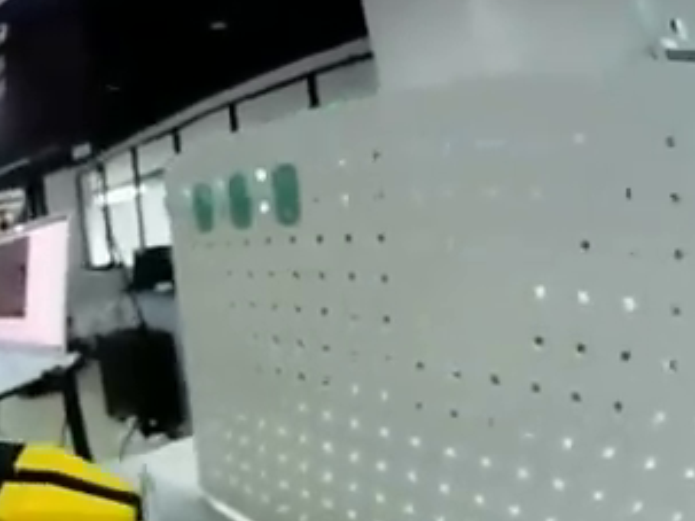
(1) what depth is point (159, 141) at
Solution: I'd estimate 497.7 centimetres.
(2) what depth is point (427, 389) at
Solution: I'd estimate 29.3 centimetres.
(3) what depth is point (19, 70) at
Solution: I'd estimate 57.7 centimetres.
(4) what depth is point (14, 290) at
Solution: I'd estimate 74.3 centimetres.
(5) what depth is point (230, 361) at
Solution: I'd estimate 41.6 centimetres.
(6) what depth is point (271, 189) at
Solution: I'd estimate 36.1 centimetres.
